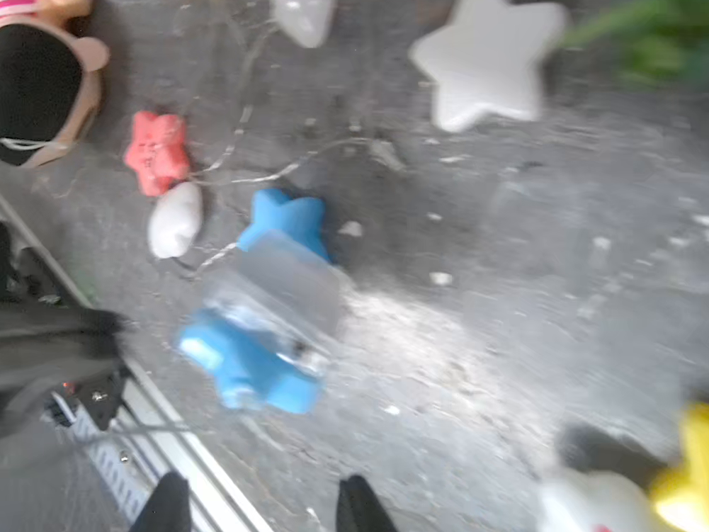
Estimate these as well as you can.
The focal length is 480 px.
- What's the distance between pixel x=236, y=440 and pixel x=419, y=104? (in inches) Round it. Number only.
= 9
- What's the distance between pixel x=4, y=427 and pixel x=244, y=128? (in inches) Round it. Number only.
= 8
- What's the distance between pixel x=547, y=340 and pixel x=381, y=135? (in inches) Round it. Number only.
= 5
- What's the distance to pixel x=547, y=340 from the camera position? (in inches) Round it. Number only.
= 9
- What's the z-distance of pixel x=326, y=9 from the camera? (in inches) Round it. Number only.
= 9
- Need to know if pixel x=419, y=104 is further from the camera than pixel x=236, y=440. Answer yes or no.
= no
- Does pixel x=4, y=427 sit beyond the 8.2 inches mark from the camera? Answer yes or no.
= no
